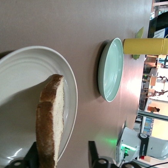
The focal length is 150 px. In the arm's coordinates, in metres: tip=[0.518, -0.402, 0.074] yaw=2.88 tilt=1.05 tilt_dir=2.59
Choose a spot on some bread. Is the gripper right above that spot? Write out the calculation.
Bread: at (51, 121)
Going straight down, the gripper lands at: (20, 130)
Gap right in the picture ≈ -0.026 m (measured parallel to the ground, though from here the point appears right of the landing spot)
Gap up in the picture ≈ 0.049 m
Picture right, in the arm's axes = (cos(yaw), sin(yaw)) = (cos(2.88), sin(2.88)) = (-0.966, 0.259)
Picture up, in the arm's axes = (-sin(yaw), cos(yaw)) = (-0.259, -0.966)
Move = gap right * picture right + gap up * picture up = -0.026 * (-0.966, 0.259) + 0.049 * (-0.259, -0.966) = (0.012, -0.054) m
New position = tip + move = (0.518, -0.402) + (0.012, -0.054) = (0.530, -0.456) m
Length of the move = sqrt(0.012^2 + (-0.054)^2) = 0.055 m
Lined up (within 0.02 m)? 0.055 >= 0.02, so no
